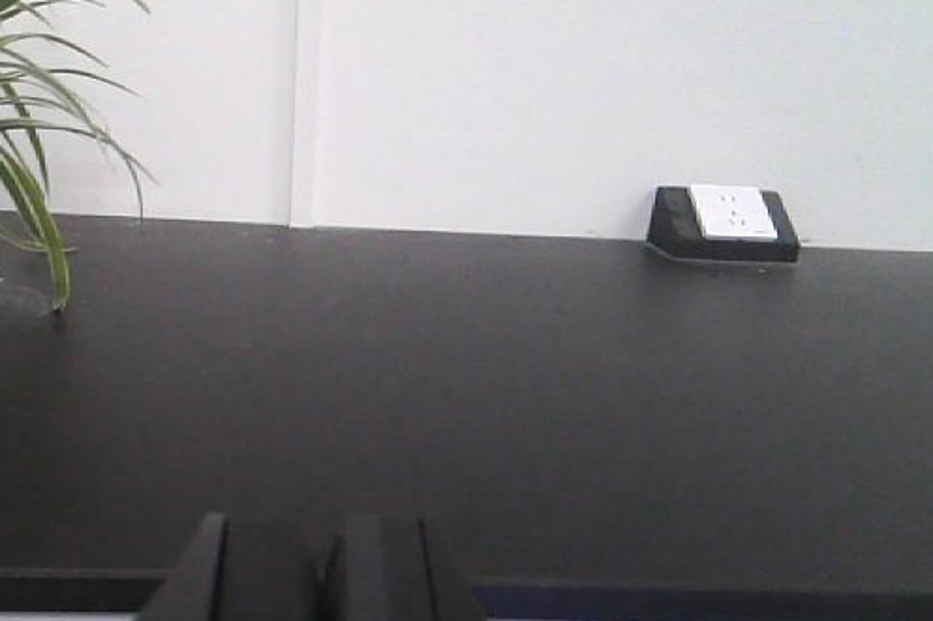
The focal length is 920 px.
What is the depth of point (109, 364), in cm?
67.0
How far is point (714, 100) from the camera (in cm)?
109.9
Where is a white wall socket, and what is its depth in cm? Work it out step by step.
Location: (733, 212)
Edges: (695, 212), (766, 212)
Size in pixels = 766 − 695 = 71 px
Actual size ≈ 8.6 cm
Depth = focal length × actual size / size in pixels = 920 × 8.6 / 71 = 111.4 cm
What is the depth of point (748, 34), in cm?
107.4
